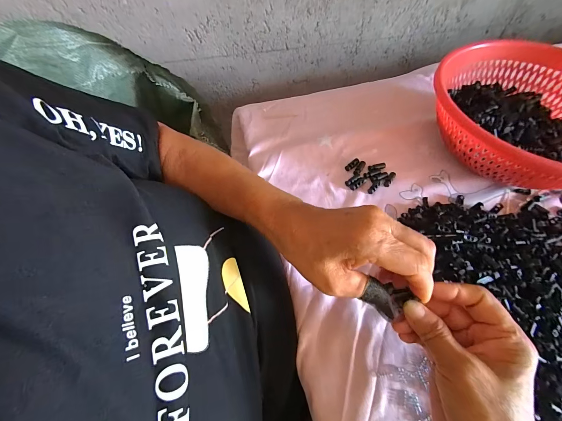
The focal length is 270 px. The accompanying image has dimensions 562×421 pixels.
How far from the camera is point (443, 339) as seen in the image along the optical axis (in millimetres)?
200

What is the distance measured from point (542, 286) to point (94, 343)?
39.8cm

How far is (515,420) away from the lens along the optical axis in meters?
0.169

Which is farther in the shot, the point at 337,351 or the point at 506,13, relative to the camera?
the point at 506,13

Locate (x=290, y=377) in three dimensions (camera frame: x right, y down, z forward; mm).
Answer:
(9, 165, 263)

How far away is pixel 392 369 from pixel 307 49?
701 mm

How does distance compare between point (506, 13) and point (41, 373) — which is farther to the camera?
point (506, 13)

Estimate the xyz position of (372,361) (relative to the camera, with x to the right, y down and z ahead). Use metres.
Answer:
(0.091, 0.150, 0.265)

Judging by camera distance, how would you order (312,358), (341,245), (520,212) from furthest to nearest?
(520,212) > (312,358) > (341,245)

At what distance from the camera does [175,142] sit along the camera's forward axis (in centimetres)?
31.1

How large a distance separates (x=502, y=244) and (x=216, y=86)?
691mm

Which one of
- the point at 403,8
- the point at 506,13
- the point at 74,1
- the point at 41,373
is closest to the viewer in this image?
the point at 41,373

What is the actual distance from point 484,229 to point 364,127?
0.730 feet

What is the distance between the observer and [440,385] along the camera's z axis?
7.67 inches

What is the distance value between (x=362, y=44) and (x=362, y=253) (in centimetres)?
69.7

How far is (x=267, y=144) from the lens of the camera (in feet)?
1.382

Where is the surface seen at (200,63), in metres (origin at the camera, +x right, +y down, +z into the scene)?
(-0.195, -0.358, 0.651)

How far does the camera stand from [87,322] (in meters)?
0.145

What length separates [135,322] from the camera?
0.547 feet

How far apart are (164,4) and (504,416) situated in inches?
29.81

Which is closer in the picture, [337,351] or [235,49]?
[337,351]

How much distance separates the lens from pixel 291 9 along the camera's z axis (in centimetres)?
59.5

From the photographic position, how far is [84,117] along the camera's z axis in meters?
0.221
